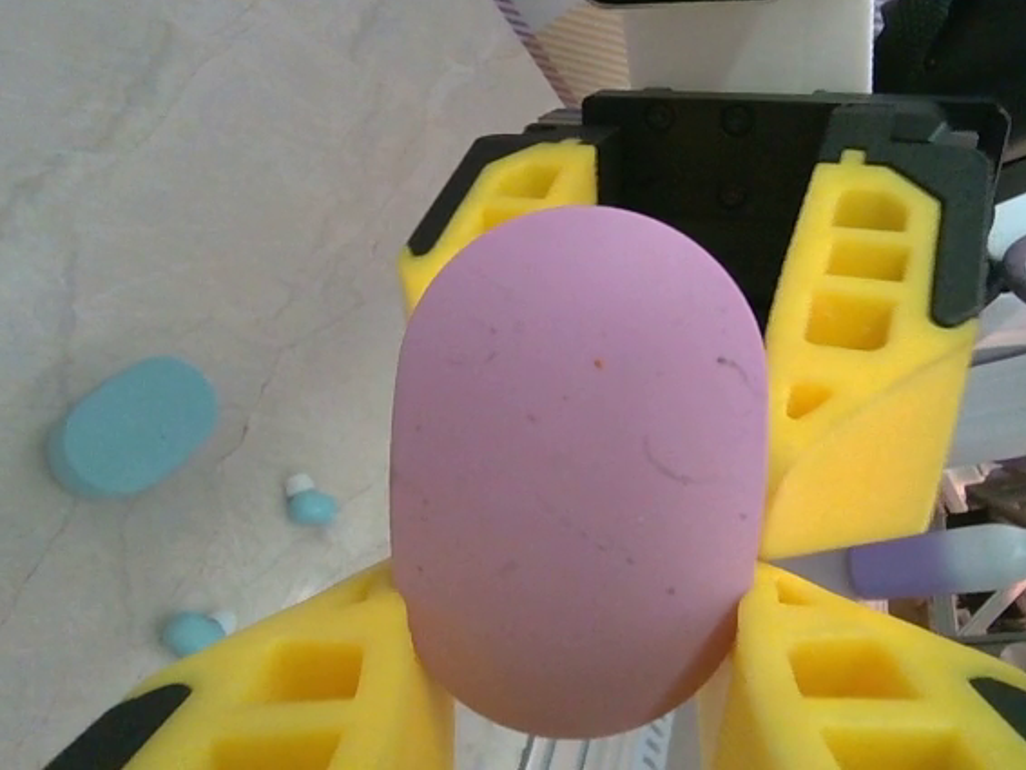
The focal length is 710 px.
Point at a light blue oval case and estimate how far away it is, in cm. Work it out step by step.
Position in the image: (133, 426)
Endpoints: (101, 385), (165, 475)
Span in pixels = √((165 - 101)² + (475 - 385)²) = 110 px
Actual span ≈ 4.0 cm
Distance = focal length · actual span / span in pixels = 710 · 4.0 / 110 = 25.8 cm
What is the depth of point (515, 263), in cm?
7.3
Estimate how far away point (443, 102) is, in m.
0.514
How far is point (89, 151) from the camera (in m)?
0.304
